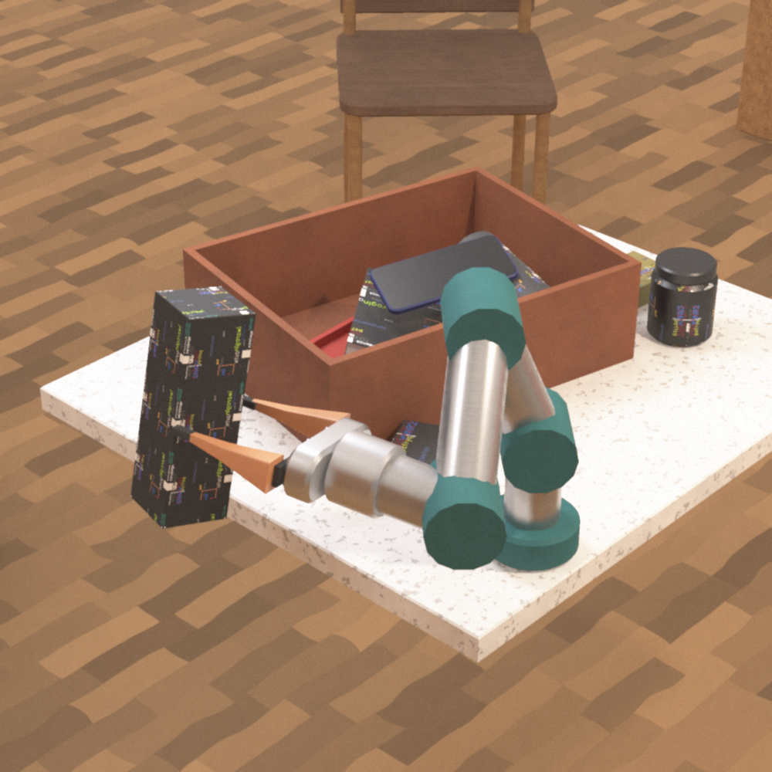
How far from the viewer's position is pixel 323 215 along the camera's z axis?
6.947 feet

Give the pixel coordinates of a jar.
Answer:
(682, 297)

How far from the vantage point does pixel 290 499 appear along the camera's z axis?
183.9 cm

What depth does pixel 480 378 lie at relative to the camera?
1.604 meters

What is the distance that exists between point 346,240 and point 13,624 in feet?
3.847

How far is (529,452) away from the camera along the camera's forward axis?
167.8 cm

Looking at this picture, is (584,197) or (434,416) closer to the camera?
(434,416)

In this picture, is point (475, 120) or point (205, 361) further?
point (475, 120)

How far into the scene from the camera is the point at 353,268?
2.178 meters

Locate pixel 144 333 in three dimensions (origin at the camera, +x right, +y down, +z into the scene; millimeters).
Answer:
(-497, -107, 3840)

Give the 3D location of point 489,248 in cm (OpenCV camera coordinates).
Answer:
(11.3, -15.1, 204.8)

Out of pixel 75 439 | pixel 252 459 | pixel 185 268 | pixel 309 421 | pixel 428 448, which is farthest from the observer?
pixel 75 439

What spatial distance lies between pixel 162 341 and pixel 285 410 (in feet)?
0.436

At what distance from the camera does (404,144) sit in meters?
4.668

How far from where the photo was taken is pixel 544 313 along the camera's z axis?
1.966m

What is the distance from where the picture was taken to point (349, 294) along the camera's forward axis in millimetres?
2192

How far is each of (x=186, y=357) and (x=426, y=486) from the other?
0.241 metres

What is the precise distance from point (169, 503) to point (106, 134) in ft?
10.352
